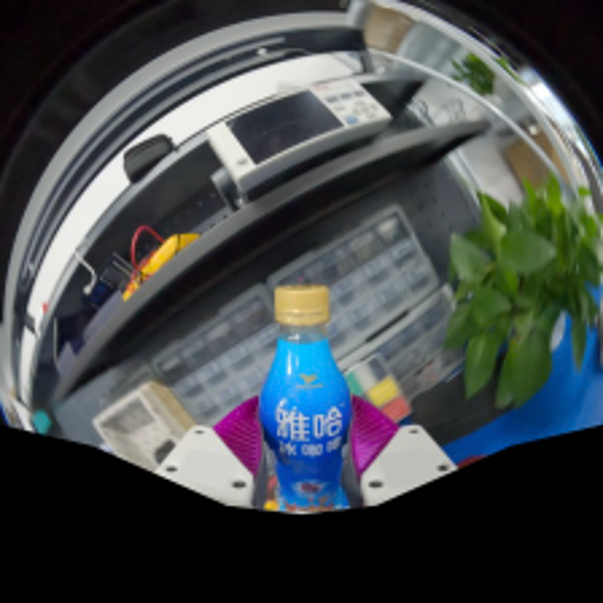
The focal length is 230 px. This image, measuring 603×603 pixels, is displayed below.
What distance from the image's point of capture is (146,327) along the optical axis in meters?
0.482

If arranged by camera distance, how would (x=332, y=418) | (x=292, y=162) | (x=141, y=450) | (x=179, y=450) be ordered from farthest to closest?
(x=141, y=450)
(x=292, y=162)
(x=332, y=418)
(x=179, y=450)

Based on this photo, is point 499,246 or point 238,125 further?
point 499,246

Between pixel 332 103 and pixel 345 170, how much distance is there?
0.296 feet

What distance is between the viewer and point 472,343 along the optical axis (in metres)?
0.264

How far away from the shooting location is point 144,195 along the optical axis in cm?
34.9

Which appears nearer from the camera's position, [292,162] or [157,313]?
[292,162]

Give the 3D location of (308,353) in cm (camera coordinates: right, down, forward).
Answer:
(0.2, 2.5, 10.6)

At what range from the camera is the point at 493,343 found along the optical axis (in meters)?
0.234

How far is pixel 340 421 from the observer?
0.102 meters

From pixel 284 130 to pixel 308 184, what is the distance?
69mm

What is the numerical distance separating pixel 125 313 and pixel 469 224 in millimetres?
868

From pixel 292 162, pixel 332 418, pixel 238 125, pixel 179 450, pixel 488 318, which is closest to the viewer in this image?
pixel 179 450

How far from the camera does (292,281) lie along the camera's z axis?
1.268ft

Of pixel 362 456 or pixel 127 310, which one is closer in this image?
pixel 362 456

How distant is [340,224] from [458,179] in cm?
46.1

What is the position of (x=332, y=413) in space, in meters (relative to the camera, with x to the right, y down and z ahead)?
(0.014, 0.053, 0.100)

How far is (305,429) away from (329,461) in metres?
0.031

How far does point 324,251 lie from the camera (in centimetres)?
38.7

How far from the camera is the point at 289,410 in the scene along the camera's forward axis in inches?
3.87

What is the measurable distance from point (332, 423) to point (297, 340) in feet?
0.143

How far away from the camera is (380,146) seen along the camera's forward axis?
240 millimetres

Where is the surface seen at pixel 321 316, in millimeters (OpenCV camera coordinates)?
(8, 7, 106)
